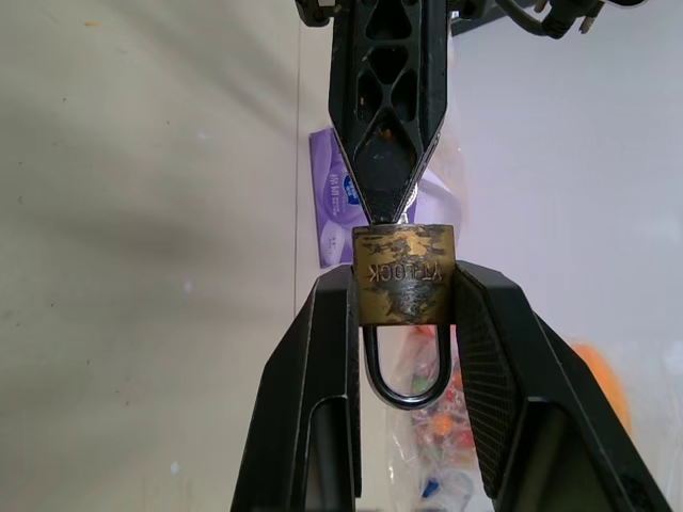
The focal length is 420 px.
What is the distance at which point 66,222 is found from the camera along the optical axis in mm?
170

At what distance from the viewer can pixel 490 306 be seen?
7.4cm

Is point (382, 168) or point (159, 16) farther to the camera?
point (159, 16)

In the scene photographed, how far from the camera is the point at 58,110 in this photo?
17.3 cm

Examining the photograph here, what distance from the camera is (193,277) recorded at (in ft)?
0.733

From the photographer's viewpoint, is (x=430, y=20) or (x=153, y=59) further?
(x=153, y=59)

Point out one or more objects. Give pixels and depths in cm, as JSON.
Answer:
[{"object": "brass padlock", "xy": [402, 275], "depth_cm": 9.7}]

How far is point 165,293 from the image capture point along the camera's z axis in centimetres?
20.7

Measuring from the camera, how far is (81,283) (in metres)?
0.171

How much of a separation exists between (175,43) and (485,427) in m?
0.254

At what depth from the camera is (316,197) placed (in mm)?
335

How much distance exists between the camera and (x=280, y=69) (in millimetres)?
336

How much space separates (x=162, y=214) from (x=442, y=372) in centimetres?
16.8

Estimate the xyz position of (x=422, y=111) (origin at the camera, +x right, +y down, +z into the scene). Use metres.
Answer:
(0.020, -0.034, 0.100)

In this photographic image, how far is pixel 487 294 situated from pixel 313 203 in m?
0.279

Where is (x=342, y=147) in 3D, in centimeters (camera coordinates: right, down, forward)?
(0.1, -2.7, 10.4)

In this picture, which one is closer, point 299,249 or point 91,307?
point 91,307

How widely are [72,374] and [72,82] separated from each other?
12.4cm
